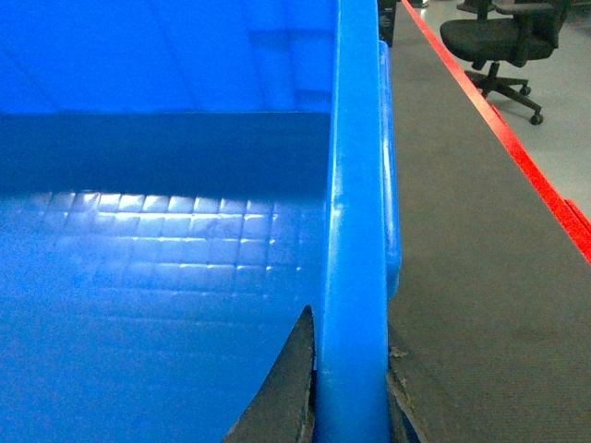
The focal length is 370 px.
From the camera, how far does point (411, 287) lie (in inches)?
16.14

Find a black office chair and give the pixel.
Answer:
(499, 46)

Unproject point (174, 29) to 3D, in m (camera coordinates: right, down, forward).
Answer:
(-0.086, -0.135, 0.250)

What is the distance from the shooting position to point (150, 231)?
0.285m

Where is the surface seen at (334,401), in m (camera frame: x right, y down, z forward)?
(0.006, 0.033, 0.070)

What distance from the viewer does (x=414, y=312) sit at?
1.267 feet

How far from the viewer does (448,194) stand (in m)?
0.530

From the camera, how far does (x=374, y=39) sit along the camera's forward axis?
0.399 feet

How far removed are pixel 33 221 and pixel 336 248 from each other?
31.0 centimetres

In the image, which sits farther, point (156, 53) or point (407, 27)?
point (407, 27)

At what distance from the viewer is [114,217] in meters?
0.293

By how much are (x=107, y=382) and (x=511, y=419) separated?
31.2 centimetres

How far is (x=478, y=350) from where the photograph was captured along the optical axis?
35.2 centimetres

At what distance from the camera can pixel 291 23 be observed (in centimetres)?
23.5

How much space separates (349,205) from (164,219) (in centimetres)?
22.9

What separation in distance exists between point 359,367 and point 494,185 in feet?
1.786

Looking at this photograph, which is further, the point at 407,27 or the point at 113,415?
the point at 407,27

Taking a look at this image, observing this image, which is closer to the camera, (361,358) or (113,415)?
(361,358)
